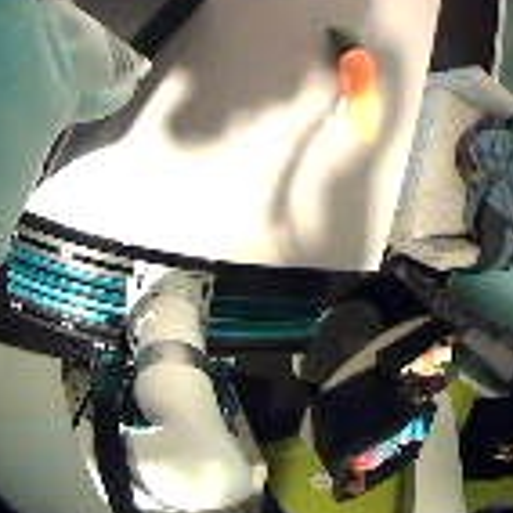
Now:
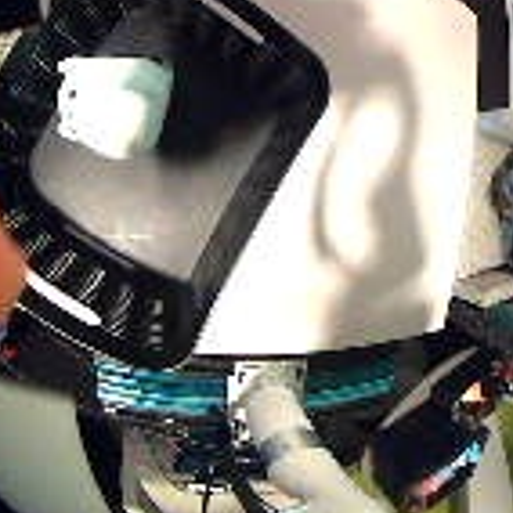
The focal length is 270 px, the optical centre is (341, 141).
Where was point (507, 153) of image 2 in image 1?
[478, 119]
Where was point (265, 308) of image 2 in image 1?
[166, 197]
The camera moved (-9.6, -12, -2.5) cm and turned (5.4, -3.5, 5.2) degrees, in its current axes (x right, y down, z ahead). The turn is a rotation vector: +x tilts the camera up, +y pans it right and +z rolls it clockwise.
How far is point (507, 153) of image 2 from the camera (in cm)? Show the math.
Same point in image 1: (478, 119)
Lens distortion: too large to triangulate
Depth by eye ≈ 122.8 cm
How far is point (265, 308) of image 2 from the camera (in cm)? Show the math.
Same point in image 1: (166, 197)
Lens distortion: too large to triangulate
Depth by eye ≈ 35.0 cm
